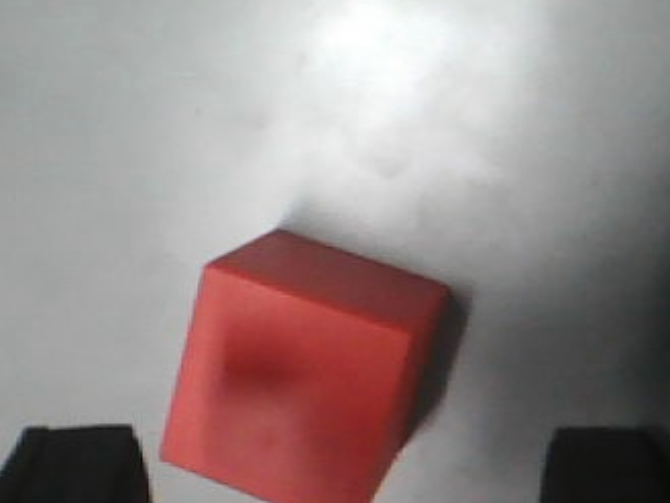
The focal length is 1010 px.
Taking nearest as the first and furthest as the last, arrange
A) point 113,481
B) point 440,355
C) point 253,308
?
1. point 113,481
2. point 253,308
3. point 440,355

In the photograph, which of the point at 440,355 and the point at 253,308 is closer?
the point at 253,308

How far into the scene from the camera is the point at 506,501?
0.605 feet

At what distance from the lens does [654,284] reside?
171mm

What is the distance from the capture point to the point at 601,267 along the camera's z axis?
172 mm

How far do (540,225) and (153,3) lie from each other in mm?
81

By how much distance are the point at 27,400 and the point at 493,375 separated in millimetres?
97

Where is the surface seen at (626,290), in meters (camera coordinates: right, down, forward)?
(0.049, 0.006, 0.172)

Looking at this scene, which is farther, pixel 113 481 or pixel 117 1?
pixel 117 1

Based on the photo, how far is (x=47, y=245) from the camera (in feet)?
0.663

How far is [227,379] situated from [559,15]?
8.0 cm

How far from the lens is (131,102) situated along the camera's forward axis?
0.191 meters

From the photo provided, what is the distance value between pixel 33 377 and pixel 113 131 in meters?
0.055

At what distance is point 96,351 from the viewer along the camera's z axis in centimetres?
20.3

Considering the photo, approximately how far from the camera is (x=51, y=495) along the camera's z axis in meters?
0.098

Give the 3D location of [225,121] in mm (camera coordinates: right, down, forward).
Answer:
(-20, -24, 186)

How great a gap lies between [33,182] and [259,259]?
2.28 inches

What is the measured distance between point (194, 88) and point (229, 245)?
3.0 cm

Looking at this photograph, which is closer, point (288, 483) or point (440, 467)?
point (288, 483)

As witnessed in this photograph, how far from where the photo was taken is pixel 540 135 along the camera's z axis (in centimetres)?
17.1

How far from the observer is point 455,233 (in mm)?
178

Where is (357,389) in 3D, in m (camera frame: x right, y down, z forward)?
(0.003, 0.021, 0.157)

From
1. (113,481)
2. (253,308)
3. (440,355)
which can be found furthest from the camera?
(440,355)
